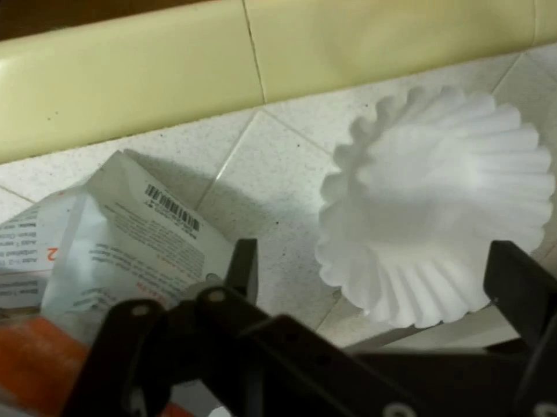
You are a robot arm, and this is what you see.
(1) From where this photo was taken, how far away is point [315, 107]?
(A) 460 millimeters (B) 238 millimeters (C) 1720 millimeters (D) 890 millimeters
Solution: (B)
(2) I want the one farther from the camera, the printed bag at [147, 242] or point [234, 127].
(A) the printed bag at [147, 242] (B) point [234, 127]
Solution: (B)
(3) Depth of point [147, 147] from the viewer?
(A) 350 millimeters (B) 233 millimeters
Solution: (B)
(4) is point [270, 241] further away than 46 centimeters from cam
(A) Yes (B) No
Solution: (B)
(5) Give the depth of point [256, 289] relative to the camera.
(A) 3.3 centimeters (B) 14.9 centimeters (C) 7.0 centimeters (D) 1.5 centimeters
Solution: (B)
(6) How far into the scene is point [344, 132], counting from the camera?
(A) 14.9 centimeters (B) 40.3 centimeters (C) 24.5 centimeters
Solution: (C)
